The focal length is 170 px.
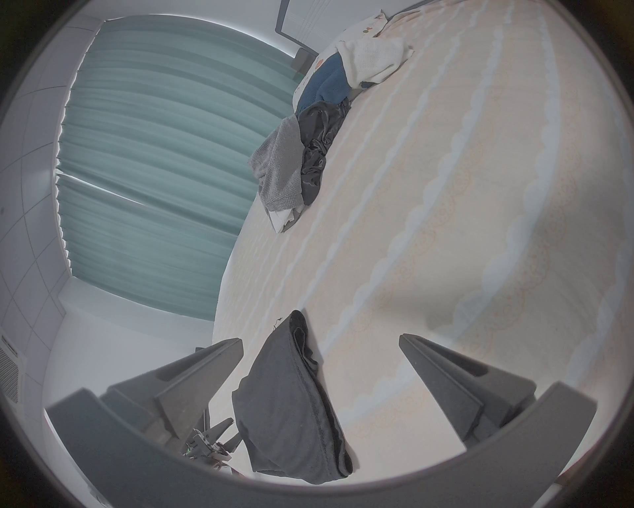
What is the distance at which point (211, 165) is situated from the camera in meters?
1.220

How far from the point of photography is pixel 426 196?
128 millimetres

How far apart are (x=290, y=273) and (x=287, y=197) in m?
0.133

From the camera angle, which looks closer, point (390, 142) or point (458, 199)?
point (458, 199)

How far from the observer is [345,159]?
0.258 m

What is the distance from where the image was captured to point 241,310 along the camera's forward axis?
0.528m

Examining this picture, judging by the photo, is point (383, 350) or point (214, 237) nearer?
point (383, 350)

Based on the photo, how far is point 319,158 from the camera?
32.7 centimetres

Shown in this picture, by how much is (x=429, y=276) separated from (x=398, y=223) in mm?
58

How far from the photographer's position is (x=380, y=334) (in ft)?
0.422

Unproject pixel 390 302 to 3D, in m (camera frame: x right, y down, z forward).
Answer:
(0.060, 0.040, 0.132)

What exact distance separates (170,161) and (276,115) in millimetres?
989

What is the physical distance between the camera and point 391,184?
165 mm

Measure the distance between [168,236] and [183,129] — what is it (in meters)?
1.057

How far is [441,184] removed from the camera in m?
0.118

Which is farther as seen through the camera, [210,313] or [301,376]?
[210,313]

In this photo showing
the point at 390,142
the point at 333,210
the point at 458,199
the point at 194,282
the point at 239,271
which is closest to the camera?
the point at 458,199

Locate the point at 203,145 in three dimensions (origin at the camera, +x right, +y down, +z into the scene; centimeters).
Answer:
(-92.9, -89.5, 109.9)

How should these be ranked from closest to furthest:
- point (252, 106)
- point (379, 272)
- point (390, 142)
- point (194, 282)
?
1. point (379, 272)
2. point (390, 142)
3. point (252, 106)
4. point (194, 282)

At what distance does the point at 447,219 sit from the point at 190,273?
233.5 cm

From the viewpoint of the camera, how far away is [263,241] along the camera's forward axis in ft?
1.749

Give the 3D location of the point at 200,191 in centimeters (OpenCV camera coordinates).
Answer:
(-104.9, -56.7, 131.5)

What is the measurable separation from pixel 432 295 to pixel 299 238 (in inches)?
9.50
